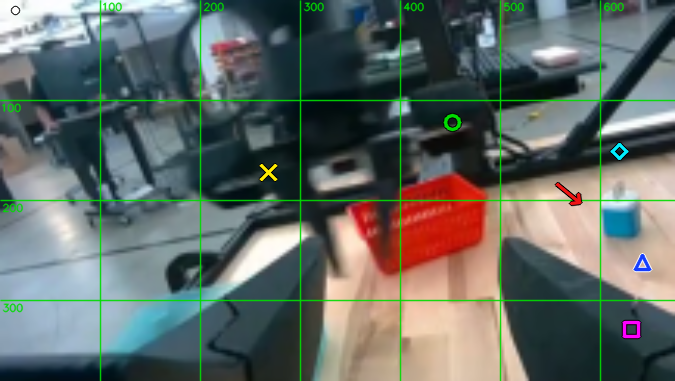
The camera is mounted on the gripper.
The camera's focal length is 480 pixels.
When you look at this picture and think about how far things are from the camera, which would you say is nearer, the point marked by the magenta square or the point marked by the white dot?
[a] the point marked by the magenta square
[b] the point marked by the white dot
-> [a]
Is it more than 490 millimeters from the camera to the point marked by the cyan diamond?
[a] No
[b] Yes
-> [b]
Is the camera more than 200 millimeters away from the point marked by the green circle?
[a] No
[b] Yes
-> [b]
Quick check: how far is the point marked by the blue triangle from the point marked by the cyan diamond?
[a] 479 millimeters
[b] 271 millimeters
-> [b]
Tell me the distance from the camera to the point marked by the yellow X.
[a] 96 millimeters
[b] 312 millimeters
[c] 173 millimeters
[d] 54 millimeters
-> [b]
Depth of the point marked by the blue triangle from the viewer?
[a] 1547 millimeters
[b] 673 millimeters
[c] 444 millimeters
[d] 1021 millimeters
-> [c]
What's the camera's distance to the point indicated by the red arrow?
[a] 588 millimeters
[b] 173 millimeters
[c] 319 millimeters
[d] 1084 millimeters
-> [a]
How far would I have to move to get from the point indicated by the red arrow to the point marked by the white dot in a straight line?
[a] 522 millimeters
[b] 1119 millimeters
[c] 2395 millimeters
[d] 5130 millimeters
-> [d]
